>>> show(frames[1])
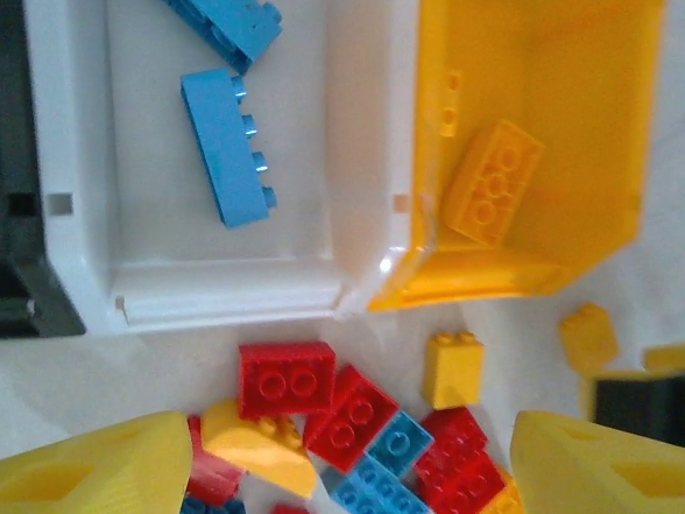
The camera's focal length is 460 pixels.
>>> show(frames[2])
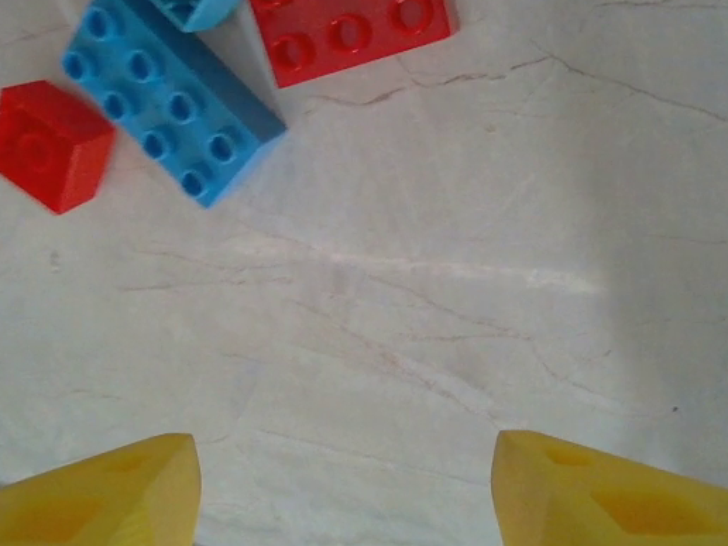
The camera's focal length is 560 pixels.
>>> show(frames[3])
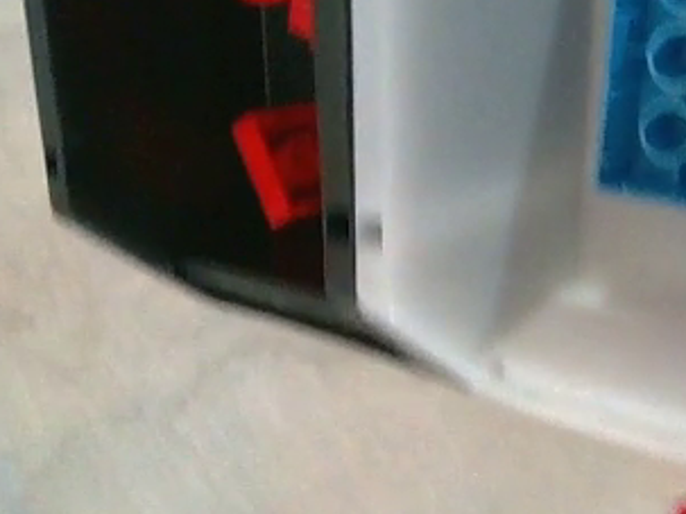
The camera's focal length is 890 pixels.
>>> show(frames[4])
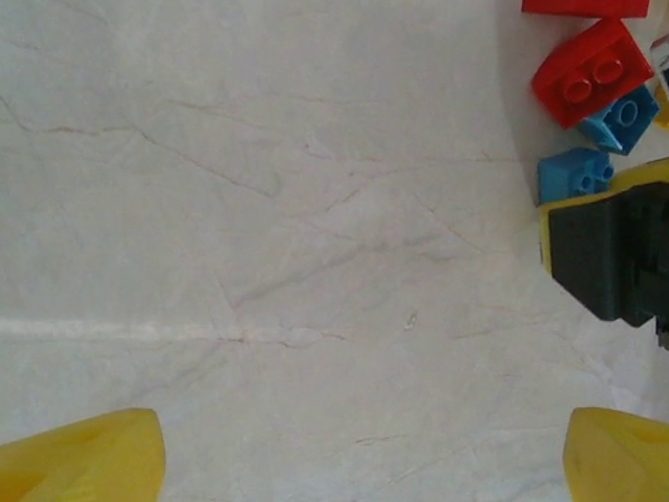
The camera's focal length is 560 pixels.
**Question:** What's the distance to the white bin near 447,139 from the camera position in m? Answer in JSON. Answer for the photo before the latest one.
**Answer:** {"value_m": 0.187}

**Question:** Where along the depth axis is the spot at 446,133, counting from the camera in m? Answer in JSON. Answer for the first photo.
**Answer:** {"value_m": 0.226}

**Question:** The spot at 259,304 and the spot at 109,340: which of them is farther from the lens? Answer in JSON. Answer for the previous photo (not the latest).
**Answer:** {"value": "spot at 109,340"}

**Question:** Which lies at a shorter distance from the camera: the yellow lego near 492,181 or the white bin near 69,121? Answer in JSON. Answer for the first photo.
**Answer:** {"value": "white bin"}

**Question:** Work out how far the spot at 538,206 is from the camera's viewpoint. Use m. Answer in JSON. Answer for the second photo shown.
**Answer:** {"value_m": 0.161}

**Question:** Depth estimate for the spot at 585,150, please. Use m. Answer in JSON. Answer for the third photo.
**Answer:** {"value_m": 0.229}

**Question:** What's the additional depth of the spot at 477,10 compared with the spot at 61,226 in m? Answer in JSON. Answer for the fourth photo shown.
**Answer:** {"value_m": 0.037}

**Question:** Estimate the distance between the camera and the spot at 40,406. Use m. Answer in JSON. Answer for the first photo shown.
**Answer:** {"value_m": 0.215}

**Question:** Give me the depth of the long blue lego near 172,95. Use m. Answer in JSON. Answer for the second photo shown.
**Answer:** {"value_m": 0.150}

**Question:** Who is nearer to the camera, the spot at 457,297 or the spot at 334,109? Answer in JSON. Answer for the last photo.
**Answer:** {"value": "spot at 334,109"}

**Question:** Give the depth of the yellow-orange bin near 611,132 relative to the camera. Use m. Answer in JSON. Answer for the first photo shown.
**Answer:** {"value_m": 0.215}

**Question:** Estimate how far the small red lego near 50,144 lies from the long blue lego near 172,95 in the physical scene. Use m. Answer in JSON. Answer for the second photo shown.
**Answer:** {"value_m": 0.053}

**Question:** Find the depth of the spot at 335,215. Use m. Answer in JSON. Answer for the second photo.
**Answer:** {"value_m": 0.181}

